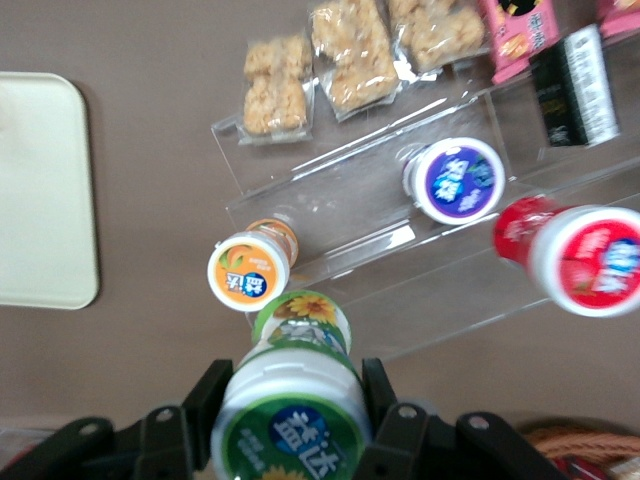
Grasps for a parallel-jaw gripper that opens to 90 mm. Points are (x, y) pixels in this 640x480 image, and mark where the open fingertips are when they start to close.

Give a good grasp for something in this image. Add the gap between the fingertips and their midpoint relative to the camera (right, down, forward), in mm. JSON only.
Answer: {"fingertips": [[438, 232], [459, 125]], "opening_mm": 75, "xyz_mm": [88, -43, 272]}

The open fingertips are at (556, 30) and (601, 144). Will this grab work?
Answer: Yes

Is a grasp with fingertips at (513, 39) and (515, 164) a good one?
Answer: No

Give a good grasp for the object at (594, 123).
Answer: [[565, 31], [577, 154]]

